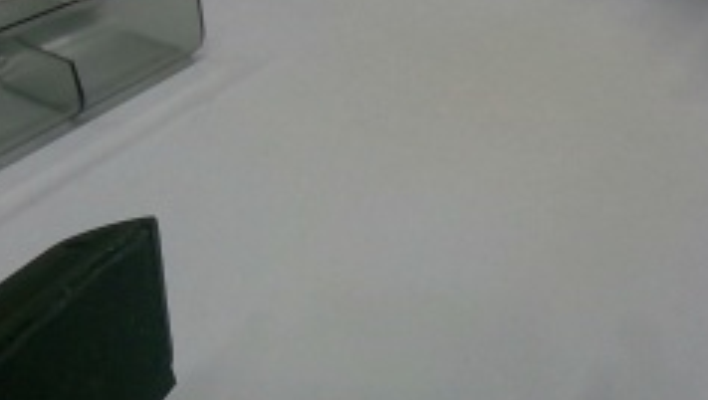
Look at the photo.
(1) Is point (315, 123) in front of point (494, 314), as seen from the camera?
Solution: No
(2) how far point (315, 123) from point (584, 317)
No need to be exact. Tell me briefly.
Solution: My estimate is 13cm.
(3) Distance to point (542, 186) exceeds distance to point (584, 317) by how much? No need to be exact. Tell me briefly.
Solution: Approximately 5cm.
